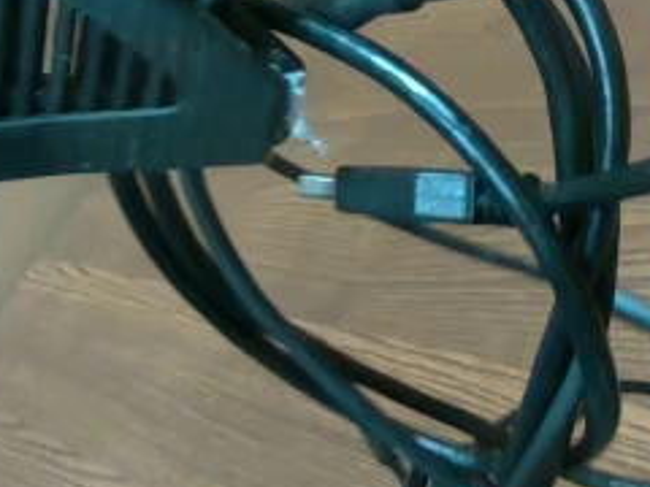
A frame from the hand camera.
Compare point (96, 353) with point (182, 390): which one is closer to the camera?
point (182, 390)
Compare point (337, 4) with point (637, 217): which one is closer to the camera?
point (337, 4)
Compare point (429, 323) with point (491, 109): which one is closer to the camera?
point (429, 323)
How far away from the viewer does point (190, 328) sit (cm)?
roughly 75.7 cm
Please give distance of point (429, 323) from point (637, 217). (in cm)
roughly 15.3 cm
